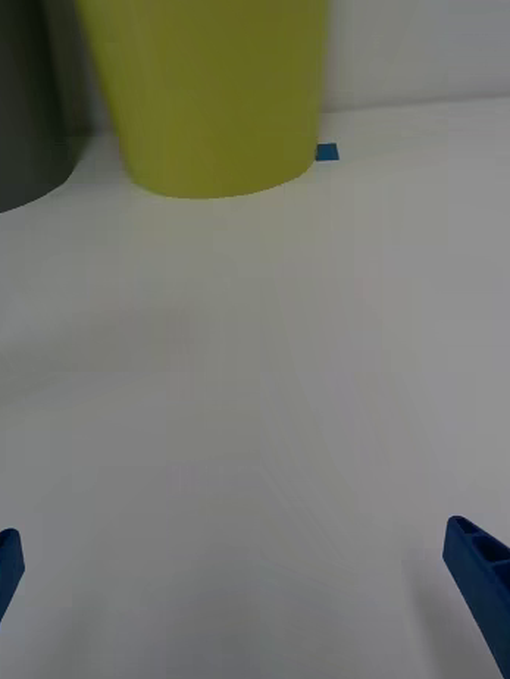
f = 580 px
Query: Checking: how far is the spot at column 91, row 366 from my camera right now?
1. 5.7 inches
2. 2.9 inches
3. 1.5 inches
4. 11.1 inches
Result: 4. 11.1 inches
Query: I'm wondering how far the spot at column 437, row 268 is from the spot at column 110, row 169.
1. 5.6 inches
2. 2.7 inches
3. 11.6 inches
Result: 3. 11.6 inches
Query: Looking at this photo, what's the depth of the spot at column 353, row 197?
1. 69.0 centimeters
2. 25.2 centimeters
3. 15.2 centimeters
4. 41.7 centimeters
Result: 4. 41.7 centimeters
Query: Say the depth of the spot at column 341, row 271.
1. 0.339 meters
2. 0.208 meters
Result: 1. 0.339 meters
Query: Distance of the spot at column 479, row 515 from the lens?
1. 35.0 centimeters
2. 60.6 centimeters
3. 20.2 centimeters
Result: 3. 20.2 centimeters
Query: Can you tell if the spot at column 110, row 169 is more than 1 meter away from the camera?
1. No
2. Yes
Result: 1. No
